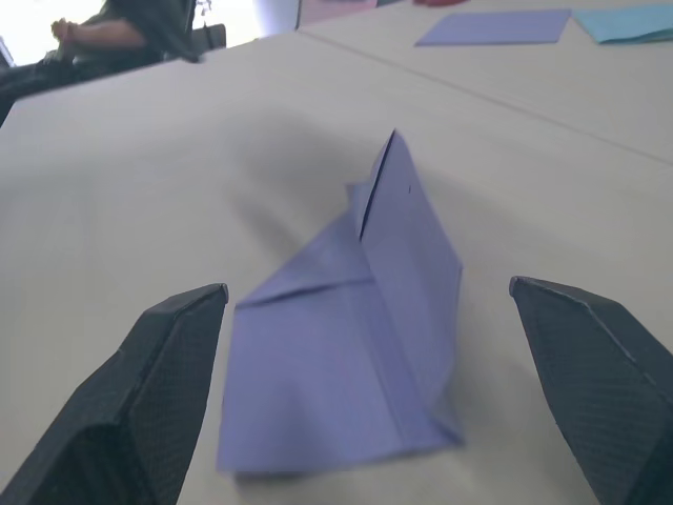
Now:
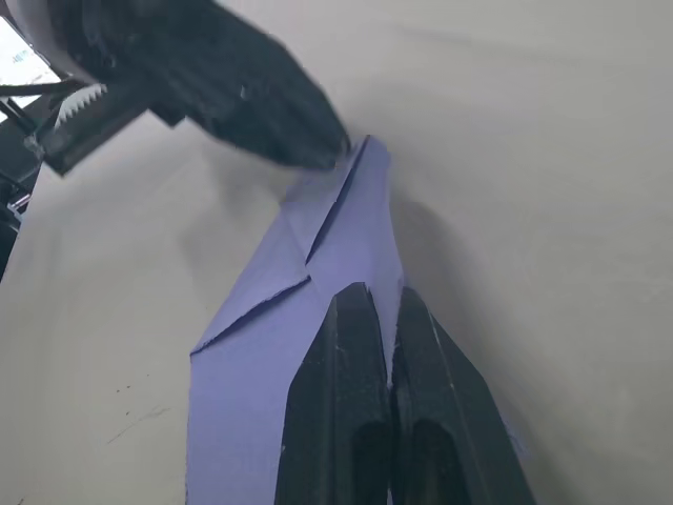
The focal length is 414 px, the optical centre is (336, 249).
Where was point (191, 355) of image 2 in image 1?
moved
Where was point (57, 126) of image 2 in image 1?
moved
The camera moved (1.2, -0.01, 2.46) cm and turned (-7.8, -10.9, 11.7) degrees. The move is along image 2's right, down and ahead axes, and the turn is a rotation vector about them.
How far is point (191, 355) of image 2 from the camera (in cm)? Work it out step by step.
Match in image 1: it moved, so can't triangulate
Depth by eye ≈ 13.2 cm
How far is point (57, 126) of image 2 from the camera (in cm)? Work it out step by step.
Match in image 1: it moved, so can't triangulate
Depth by eye ≈ 13.0 cm
